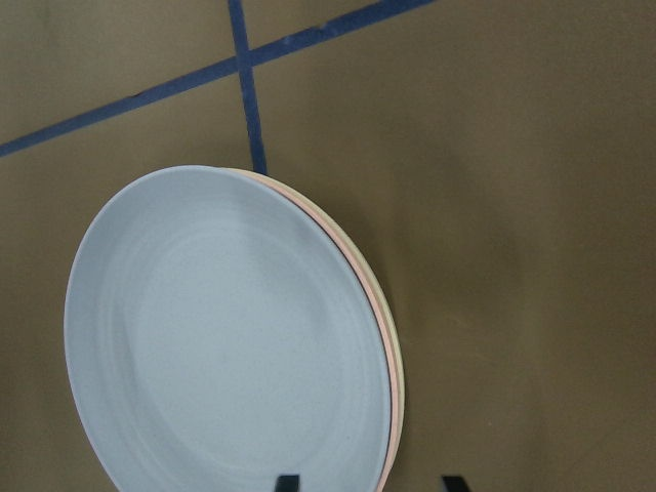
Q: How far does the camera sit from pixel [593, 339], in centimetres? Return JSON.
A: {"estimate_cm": 21.8}
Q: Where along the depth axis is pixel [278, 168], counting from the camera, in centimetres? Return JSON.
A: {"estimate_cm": 28.6}
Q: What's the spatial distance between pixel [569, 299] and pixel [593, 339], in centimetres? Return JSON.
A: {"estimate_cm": 2.1}
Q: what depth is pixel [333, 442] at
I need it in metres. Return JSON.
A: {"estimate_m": 0.260}
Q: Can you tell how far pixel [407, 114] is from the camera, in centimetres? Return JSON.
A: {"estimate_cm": 24.7}
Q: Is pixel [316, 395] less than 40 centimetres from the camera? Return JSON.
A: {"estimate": true}
